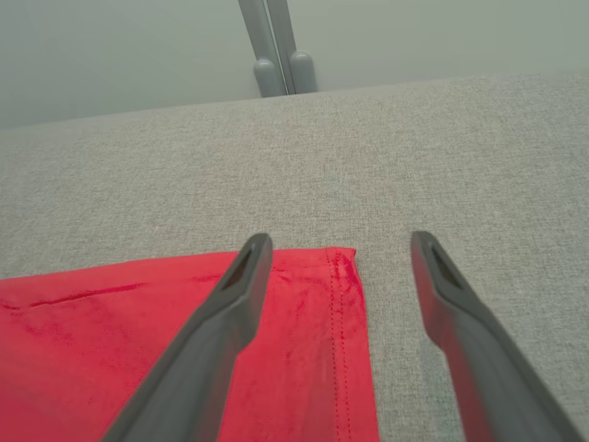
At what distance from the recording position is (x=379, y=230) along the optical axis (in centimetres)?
20.7

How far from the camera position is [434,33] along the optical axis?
1.618 ft

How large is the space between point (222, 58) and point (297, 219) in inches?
18.81

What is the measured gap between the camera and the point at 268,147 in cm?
27.2

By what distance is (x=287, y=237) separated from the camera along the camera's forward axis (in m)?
0.215

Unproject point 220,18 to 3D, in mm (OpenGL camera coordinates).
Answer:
(-114, 314, -544)

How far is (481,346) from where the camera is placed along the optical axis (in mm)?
68

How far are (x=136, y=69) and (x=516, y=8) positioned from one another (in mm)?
597

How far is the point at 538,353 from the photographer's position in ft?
0.508

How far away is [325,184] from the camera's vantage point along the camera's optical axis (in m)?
0.237

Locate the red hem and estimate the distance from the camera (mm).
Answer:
(345,329), 173 mm

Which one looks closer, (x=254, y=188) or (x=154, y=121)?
(x=254, y=188)

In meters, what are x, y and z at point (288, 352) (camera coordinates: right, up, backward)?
(-0.003, -0.063, -0.171)

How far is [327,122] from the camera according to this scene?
0.923 feet

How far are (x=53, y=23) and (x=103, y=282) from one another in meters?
0.549

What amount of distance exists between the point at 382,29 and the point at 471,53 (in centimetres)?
14.0

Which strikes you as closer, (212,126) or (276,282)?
(276,282)

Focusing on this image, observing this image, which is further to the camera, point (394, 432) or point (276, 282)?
point (276, 282)
